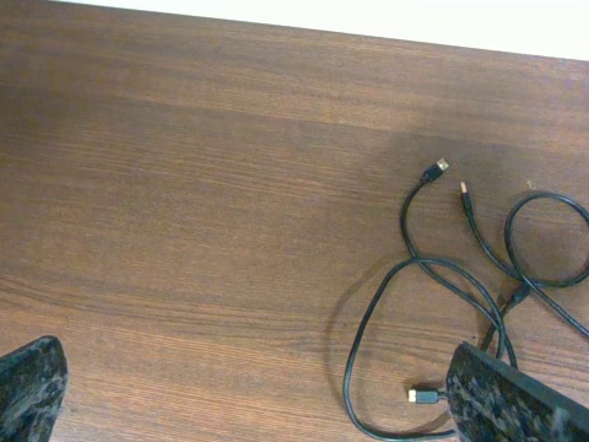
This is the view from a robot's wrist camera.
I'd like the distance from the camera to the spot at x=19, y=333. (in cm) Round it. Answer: 40
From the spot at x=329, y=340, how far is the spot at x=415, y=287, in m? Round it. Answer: 0.11
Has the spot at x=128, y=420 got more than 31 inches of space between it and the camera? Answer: no
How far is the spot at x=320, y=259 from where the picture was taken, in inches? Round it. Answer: 18
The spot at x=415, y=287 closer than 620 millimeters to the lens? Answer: yes
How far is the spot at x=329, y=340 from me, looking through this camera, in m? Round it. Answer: 0.42
